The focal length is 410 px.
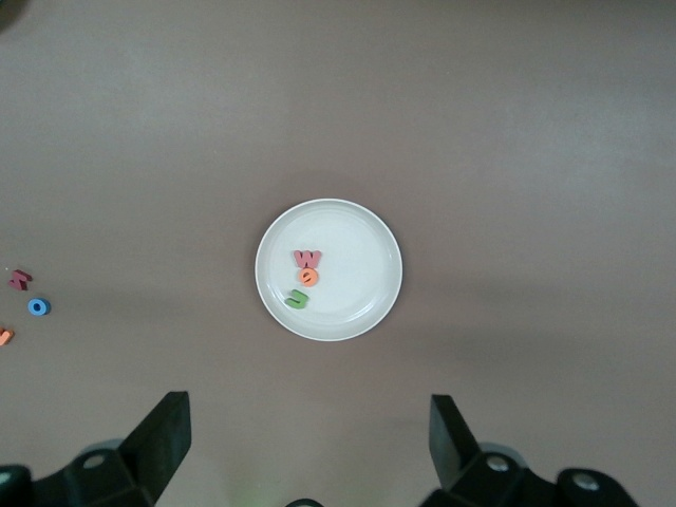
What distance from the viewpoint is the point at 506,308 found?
587 mm

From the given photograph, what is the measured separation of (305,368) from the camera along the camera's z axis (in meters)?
0.606

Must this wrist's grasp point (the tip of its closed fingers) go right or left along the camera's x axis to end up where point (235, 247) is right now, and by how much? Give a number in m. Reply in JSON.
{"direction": "left", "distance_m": 0.136}

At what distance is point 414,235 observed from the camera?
56.5cm

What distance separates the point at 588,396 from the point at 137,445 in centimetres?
68.3

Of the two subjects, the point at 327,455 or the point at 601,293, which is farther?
the point at 327,455

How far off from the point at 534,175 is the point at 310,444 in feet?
1.683

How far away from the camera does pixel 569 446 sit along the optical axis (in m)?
0.632

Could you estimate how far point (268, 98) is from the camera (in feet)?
1.731

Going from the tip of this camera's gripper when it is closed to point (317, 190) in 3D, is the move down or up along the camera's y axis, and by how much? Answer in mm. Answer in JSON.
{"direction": "up", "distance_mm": 147}

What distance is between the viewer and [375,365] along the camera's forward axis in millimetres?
605

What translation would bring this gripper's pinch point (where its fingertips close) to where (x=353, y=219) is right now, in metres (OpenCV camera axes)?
(0.028, -0.108, 0.387)

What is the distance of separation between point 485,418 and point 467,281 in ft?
0.727

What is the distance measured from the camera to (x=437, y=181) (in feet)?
1.806

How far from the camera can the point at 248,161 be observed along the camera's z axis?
544mm

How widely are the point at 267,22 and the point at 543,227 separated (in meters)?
0.454

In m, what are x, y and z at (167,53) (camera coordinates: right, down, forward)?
(-0.220, -0.257, 0.515)

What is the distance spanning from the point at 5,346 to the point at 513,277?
0.745m

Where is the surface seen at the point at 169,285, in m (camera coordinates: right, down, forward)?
(-0.243, 0.043, 0.579)

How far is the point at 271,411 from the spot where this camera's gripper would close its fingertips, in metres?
0.498

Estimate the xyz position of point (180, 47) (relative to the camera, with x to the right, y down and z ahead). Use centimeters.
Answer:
(-20.4, -26.4, 51.4)

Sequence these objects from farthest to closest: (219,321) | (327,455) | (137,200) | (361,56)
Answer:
(327,455)
(219,321)
(137,200)
(361,56)

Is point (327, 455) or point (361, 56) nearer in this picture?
point (361, 56)

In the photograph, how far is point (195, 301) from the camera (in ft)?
1.915

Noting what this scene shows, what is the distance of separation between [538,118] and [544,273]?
0.211 meters

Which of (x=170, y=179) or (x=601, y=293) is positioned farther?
(x=601, y=293)

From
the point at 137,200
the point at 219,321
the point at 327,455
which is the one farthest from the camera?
the point at 327,455
